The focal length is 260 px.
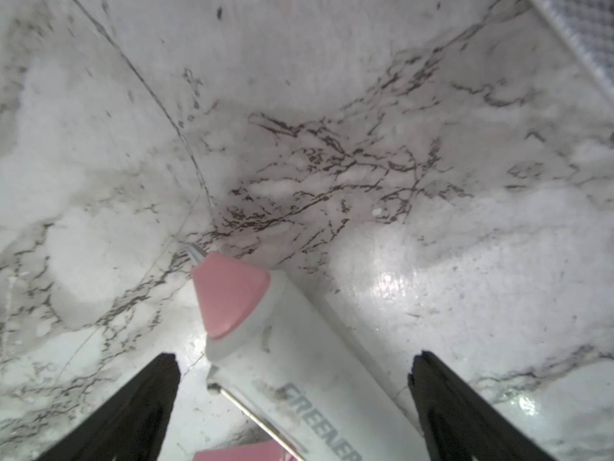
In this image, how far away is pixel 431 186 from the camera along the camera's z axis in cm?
11.4

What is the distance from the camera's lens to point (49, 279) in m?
0.123

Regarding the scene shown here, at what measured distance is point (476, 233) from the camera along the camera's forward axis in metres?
0.120

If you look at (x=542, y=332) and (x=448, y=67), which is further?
(x=542, y=332)

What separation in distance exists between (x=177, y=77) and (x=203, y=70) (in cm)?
1.1

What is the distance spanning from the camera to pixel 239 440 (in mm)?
154

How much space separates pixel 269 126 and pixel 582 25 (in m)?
0.119

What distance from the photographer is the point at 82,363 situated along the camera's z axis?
13.7cm

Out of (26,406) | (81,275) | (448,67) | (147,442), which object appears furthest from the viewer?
(26,406)

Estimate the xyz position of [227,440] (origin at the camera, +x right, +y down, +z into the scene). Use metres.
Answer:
(-0.048, 0.116, 0.153)

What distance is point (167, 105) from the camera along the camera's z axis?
0.102 meters

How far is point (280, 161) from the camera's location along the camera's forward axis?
0.109 metres

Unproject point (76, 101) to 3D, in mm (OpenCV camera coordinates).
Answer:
(-95, -50, 100)

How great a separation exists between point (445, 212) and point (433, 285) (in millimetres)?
33

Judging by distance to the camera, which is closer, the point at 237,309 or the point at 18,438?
the point at 237,309

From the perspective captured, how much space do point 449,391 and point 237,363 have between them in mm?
67

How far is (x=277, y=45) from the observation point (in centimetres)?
9.7

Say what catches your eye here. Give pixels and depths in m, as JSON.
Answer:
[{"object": "white pink-nosed glue gun", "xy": [295, 379], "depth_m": 0.092}]
